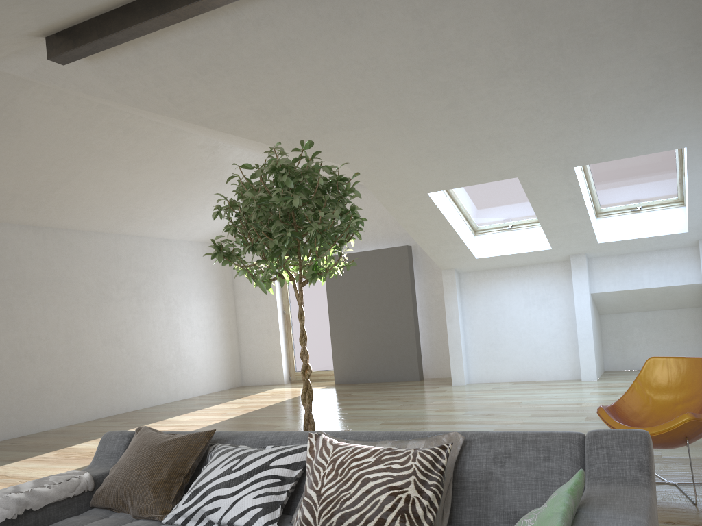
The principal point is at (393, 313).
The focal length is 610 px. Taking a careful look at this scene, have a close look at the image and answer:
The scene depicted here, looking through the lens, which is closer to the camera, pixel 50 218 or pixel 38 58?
pixel 38 58

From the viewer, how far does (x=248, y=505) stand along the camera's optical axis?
7.27ft

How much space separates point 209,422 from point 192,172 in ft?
11.9

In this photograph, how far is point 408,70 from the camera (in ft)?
16.8

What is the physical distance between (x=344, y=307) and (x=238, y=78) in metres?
5.53

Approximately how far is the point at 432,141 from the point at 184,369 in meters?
6.58

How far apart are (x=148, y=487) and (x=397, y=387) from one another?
6935mm

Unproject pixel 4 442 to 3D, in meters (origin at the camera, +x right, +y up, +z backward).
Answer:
(-4.79, -1.59, -7.50)

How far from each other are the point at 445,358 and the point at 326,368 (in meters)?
2.45

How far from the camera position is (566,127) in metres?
5.69

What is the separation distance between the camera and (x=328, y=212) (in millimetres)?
2723

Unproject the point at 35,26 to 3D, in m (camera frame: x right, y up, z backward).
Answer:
(-2.68, 2.15, -4.55)

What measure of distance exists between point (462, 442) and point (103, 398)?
8.24 meters

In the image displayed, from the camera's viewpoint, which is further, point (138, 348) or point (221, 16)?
point (138, 348)

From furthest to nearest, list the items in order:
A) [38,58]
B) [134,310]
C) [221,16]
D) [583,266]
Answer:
[134,310], [583,266], [38,58], [221,16]

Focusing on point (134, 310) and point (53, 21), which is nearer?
point (53, 21)

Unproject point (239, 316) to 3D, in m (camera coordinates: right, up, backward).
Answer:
(-2.99, -0.05, -11.86)

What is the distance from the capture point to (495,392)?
7948mm

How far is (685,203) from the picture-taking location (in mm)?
7376

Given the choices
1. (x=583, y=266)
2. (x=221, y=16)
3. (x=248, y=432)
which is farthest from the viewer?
(x=583, y=266)

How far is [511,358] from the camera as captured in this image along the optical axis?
28.9ft

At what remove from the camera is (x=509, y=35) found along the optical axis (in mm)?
4706

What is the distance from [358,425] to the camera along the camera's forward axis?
6.42 metres
